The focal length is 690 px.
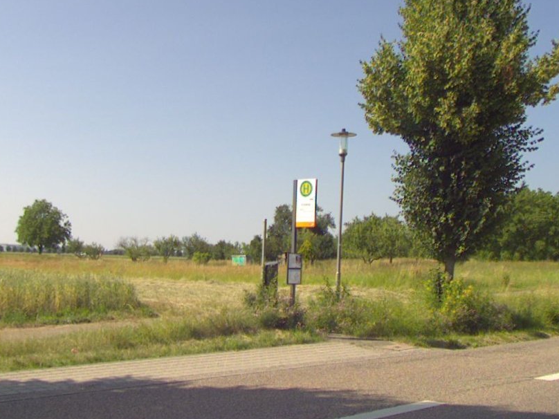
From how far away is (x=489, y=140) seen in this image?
1869 centimetres

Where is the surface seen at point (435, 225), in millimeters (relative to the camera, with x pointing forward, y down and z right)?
(20014, 462, 4298)

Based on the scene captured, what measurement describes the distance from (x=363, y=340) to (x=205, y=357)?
4630mm

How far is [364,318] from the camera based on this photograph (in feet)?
53.6

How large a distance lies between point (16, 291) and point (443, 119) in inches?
453

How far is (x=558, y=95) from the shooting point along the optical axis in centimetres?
1794

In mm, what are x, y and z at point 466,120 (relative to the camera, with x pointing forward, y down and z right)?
(18142, -2094, 4591)

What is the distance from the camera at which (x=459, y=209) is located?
63.1 feet

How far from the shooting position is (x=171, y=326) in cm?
1308

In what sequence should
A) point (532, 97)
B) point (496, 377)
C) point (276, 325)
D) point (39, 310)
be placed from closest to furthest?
point (496, 377)
point (276, 325)
point (39, 310)
point (532, 97)

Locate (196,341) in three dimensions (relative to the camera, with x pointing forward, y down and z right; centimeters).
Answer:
(1290, 242, -160)

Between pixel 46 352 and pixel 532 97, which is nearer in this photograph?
pixel 46 352

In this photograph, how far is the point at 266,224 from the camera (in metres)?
15.8

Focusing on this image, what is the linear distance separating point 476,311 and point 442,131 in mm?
4754

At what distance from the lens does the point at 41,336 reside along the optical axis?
42.3 ft

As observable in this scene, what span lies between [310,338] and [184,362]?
402cm

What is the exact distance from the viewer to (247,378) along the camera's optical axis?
9.64 m

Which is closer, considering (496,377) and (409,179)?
(496,377)

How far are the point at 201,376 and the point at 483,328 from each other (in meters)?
11.5

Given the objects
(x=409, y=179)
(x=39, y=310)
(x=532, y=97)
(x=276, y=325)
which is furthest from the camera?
(x=409, y=179)

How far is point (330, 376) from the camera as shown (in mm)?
9895

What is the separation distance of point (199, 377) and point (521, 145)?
42.6ft

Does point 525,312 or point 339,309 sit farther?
point 525,312
